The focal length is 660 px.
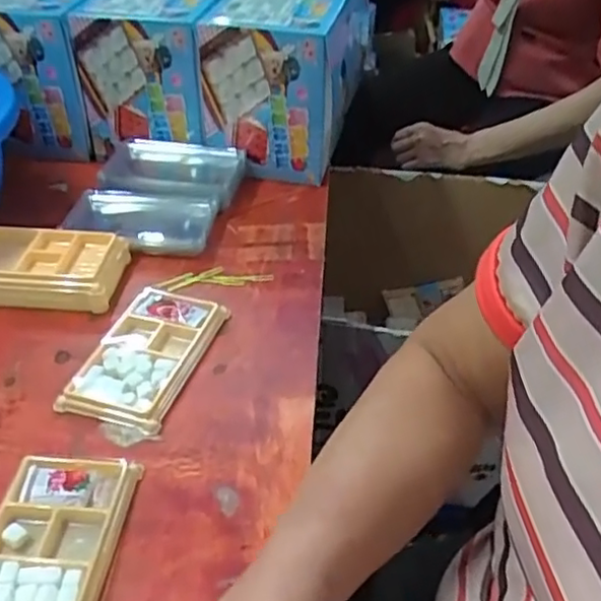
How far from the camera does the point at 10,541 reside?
1.274 ft

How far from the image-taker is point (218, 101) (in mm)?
695

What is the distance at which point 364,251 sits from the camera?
1120mm

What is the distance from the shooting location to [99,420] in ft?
1.517

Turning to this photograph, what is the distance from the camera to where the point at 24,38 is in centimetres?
67.9

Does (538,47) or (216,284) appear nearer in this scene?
(216,284)

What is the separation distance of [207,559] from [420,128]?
32.97 inches

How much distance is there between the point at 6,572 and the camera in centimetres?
36.7

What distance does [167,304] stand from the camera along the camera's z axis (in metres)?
0.546

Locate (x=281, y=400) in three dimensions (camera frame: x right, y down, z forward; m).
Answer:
(-0.014, 0.074, 0.485)

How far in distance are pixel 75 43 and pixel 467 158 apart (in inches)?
24.28

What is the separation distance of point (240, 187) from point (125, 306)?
0.211m

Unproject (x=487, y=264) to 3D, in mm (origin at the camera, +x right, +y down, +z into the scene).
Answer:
(100, -19, 349)

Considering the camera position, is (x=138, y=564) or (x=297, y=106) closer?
(x=138, y=564)

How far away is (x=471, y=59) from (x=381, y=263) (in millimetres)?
409

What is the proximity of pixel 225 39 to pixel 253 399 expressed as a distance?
374mm

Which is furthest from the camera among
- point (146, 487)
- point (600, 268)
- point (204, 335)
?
point (204, 335)

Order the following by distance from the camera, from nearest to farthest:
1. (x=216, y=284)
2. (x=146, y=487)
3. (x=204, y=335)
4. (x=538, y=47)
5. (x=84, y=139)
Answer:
(x=146, y=487)
(x=204, y=335)
(x=216, y=284)
(x=84, y=139)
(x=538, y=47)

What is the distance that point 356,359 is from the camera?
2.476 feet

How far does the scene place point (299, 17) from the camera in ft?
2.154

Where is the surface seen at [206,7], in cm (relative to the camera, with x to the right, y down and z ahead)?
(-10.0, -31.3, 69.6)

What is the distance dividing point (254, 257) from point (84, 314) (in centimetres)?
16.5

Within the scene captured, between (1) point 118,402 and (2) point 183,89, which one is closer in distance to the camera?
(1) point 118,402
